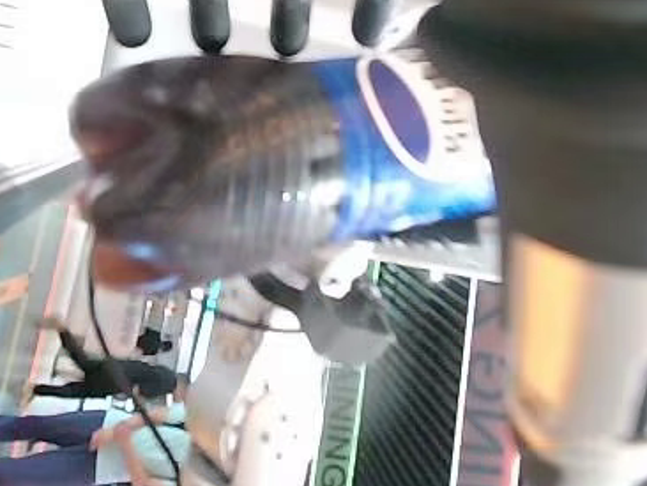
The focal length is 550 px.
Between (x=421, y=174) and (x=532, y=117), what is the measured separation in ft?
0.326

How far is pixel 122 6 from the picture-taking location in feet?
0.452

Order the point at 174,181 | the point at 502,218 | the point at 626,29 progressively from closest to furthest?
the point at 626,29 → the point at 502,218 → the point at 174,181

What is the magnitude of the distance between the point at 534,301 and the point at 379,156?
79 millimetres

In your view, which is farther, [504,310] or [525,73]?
[504,310]

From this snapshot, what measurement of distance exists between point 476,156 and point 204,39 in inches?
3.67

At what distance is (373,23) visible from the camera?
0.165 metres

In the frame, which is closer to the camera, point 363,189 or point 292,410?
point 363,189

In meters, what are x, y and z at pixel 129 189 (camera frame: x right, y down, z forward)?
(-0.047, -0.013, 0.131)

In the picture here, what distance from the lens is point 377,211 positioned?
6.51 inches

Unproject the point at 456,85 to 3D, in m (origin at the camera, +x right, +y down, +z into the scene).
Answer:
(0.018, -0.021, 0.076)

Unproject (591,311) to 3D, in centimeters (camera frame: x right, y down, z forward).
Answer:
(3.7, 0.9, 8.4)

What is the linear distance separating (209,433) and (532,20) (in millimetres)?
239

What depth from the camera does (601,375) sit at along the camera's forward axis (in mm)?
90

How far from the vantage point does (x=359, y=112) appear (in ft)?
0.515

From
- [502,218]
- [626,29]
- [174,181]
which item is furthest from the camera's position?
[174,181]

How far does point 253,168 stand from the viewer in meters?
0.139

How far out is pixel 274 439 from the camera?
0.257m

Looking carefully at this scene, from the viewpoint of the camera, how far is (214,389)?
26.2 centimetres

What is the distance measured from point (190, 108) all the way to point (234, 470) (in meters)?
0.177

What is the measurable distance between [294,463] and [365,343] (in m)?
0.064

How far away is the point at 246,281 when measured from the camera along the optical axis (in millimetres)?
266
